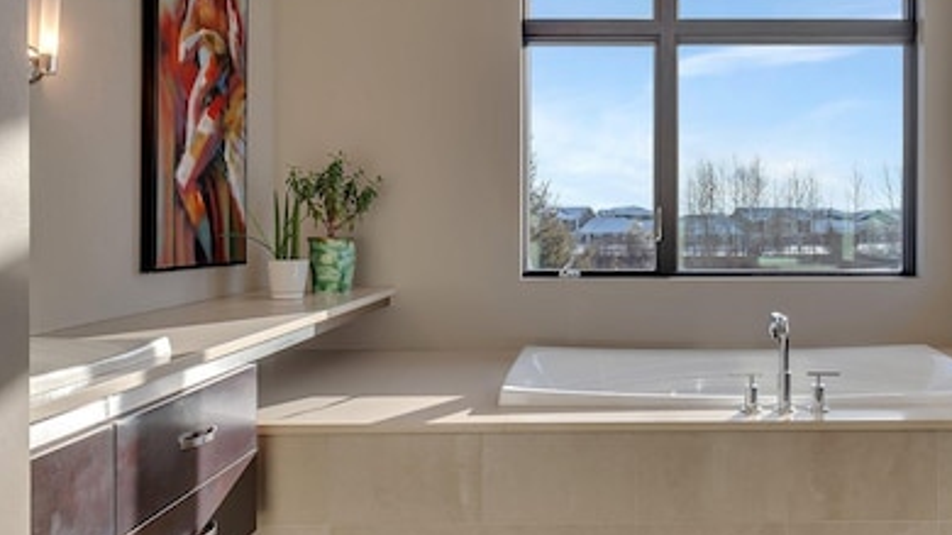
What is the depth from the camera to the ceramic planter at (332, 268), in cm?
311.5
